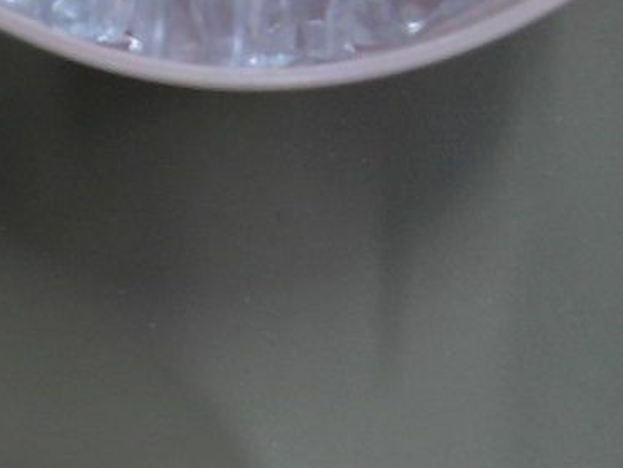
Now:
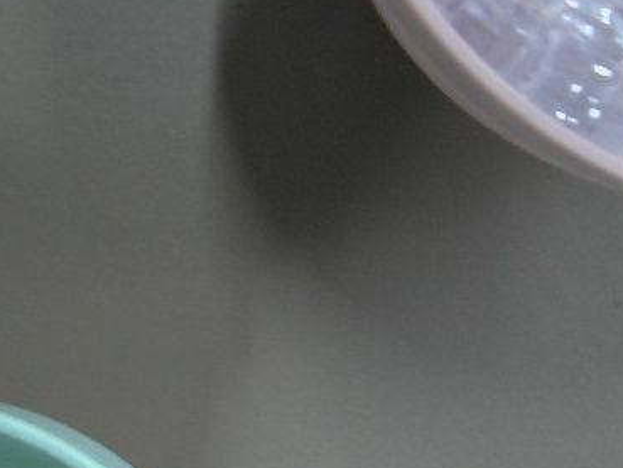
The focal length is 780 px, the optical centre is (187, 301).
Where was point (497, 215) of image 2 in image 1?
[178, 139]
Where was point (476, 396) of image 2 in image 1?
[171, 324]
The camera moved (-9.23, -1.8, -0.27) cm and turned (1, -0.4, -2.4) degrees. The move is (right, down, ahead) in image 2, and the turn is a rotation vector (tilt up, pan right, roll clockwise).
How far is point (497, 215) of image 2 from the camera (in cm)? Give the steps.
Match in image 1: (178, 139)
Lens distortion: small
With the camera's turn undone = (178, 139) rotated by (-1, 0.4, 2.4) degrees = (190, 153)
Shift in x = 190 - 497 = -307 px
Pixels from centre = 190 - 187 = 3 px
Depth = (focal length · move right - pixels from centre · move ahead) / shift = (780 · (-9.23) - 3 · (-0.27)) / (-307) = (-7199.4 - (-0.81)) / (-307) = -7198.59 / (-307) = 23.4 cm
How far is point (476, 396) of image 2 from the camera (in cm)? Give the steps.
Match in image 1: (171, 324)
Lens distortion: small
With the camera's turn undone = (171, 324) rotated by (-1, 0.4, 2.4) degrees = (175, 337)
Shift in x = 175 - 476 = -301 px
Pixels from centre = 175 - 187 = -12 px
Depth = (focal length · move right - pixels from centre · move ahead) / shift = (780 · (-9.23) - (-12) · (-0.27)) / (-301) = (-7199.4 - 3.24) / (-301) = -7202.64 / (-301) = 23.9 cm
